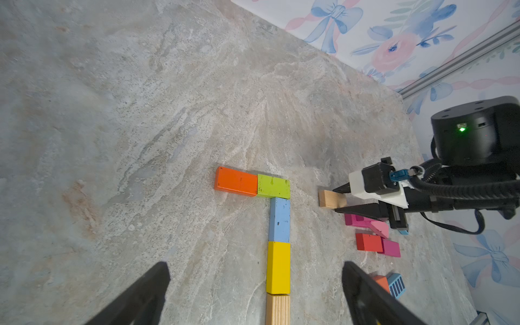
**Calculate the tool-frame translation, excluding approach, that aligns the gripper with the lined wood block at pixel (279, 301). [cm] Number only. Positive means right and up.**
(+3.0, -16.7)

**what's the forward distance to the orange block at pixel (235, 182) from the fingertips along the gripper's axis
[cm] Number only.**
15.6

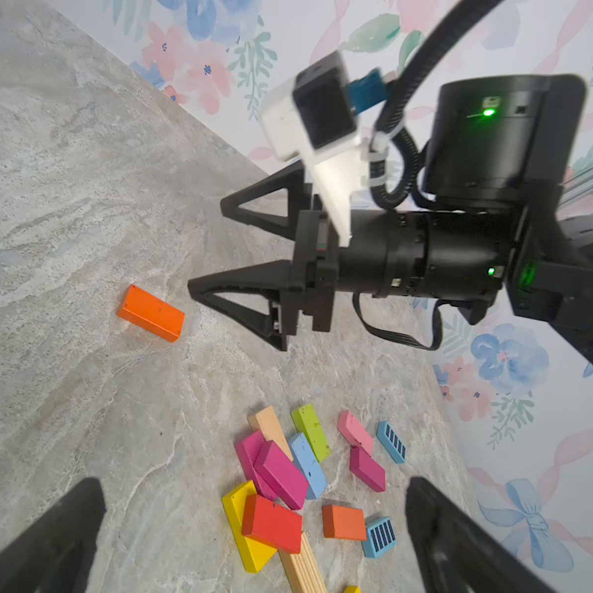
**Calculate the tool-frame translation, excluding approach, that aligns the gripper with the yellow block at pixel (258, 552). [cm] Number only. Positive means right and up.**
(+0.2, -22.4)

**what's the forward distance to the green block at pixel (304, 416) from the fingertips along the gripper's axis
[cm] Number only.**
23.9

